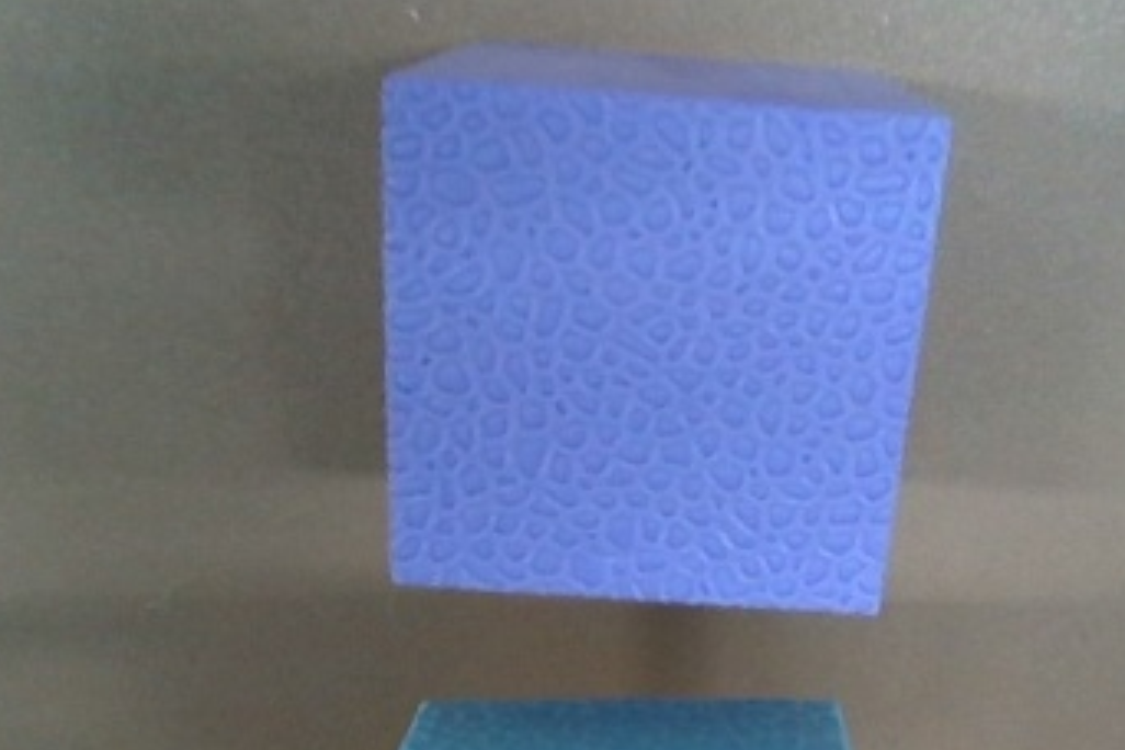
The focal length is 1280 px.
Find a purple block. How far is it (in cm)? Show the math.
Position in the image: (659, 261)
Endpoints: (385, 311), (917, 344)
Span in pixels = sqrt((917 - 385)**2 + (344 - 311)**2) = 533 px
Physical span ~ 5.8 cm
Depth = focal length * physical span / span in pixels = 1280 * 5.8 / 533 = 13.9 cm
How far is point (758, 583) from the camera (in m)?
0.152
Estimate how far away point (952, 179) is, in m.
0.191
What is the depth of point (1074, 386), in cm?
20.4
